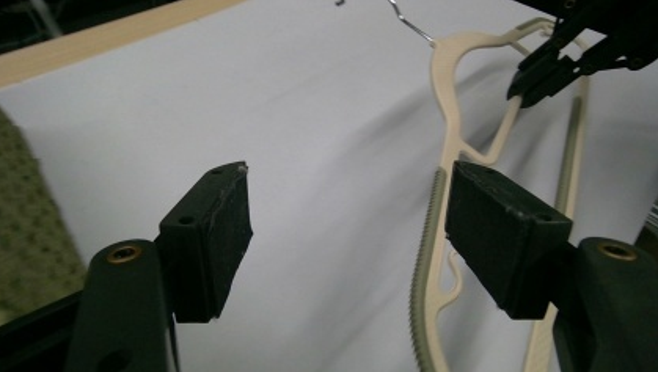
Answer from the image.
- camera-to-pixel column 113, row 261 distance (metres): 0.07
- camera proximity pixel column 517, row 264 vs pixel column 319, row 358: pixel column 517, row 264
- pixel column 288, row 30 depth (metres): 0.42
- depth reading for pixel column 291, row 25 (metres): 0.43
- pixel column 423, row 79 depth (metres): 0.38
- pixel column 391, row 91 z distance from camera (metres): 0.36
